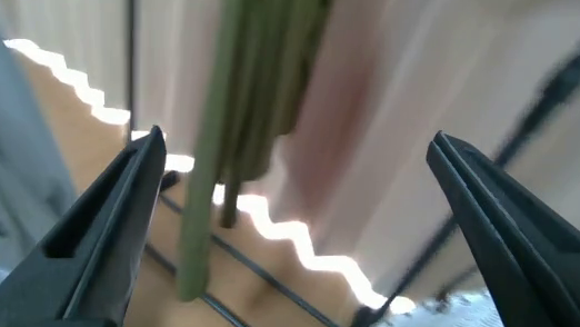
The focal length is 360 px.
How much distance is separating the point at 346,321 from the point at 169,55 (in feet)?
2.738

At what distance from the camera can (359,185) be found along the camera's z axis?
0.939 metres

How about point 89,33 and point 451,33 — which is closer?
point 451,33

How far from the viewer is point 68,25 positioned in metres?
1.045

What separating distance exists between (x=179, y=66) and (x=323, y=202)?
1.784 ft

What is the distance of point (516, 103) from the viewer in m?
0.687

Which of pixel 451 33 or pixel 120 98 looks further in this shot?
pixel 120 98

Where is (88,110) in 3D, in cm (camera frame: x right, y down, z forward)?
(-68.3, -17.8, 119.1)

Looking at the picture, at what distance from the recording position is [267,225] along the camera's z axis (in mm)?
1080

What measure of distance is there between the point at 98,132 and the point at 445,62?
1034 mm

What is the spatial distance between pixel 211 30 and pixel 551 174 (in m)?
0.803

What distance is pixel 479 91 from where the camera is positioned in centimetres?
69.7

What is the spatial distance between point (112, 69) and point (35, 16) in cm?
32.7

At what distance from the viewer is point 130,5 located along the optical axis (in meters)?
0.900

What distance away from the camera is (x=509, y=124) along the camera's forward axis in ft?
2.338

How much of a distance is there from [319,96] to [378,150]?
0.187 m

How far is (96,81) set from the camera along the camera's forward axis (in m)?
1.130

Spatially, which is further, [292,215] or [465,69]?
[292,215]

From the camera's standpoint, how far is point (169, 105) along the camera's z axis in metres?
1.051

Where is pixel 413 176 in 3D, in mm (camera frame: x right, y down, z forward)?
(287, 30, 861)

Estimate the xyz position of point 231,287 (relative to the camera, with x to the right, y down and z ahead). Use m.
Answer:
(-0.150, 0.316, 0.924)
